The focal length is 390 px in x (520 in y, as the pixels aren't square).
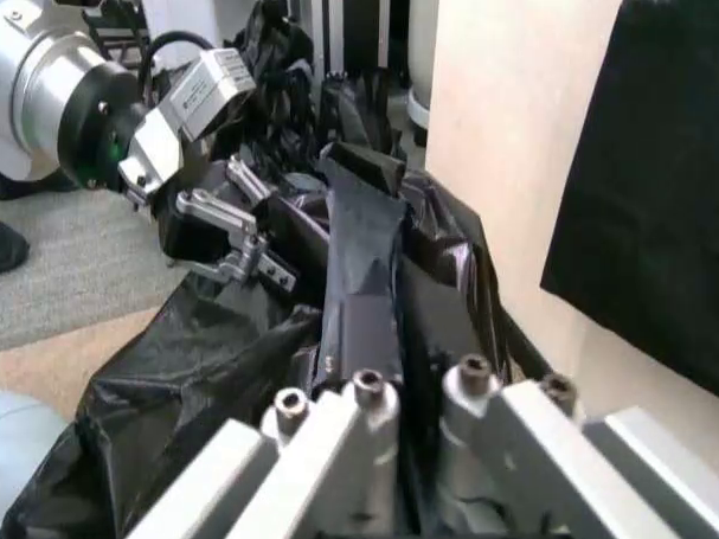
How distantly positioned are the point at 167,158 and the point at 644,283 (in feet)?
1.44

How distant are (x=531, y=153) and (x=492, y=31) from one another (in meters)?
0.17

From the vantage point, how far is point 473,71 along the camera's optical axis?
2.236 ft

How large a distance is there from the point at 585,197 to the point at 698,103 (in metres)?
0.11

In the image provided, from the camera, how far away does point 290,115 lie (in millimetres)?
1128

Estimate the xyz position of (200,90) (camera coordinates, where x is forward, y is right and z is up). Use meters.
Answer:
(0.243, -0.102, 0.086)

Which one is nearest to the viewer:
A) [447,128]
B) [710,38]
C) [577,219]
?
[710,38]

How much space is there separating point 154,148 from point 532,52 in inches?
20.19

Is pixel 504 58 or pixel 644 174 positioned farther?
pixel 504 58

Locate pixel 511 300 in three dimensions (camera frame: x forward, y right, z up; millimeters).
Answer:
(684, 267, -41)

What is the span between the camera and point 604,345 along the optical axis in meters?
0.52

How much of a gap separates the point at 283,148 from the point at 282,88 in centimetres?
13.5

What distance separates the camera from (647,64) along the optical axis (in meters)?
0.34

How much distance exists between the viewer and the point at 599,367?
20.97 inches

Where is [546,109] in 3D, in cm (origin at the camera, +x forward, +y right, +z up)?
(54.2, 26.1, 16.7)

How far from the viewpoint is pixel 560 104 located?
0.52m

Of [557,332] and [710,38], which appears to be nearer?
[710,38]

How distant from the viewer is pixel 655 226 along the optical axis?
367 millimetres

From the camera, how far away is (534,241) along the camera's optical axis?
23.69 inches

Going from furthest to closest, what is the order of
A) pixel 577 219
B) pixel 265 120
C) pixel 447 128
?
pixel 265 120 → pixel 447 128 → pixel 577 219

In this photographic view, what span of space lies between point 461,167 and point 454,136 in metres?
0.05

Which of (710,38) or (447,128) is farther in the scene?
(447,128)

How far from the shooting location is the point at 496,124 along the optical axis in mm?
645
